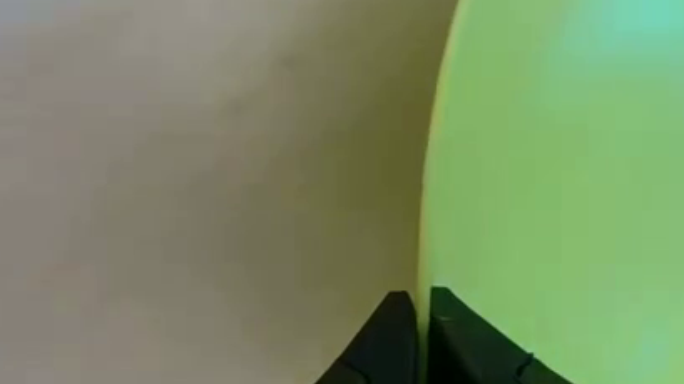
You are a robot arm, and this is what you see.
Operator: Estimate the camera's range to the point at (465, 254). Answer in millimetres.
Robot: ~141 mm
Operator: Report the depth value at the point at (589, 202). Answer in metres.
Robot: ~0.164 m
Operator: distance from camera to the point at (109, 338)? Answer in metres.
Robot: ~0.129 m
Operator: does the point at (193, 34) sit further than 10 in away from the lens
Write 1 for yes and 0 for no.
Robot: 0
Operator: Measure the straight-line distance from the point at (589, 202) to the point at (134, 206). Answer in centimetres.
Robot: ~13.0 cm
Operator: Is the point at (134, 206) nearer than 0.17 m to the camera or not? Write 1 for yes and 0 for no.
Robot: 1
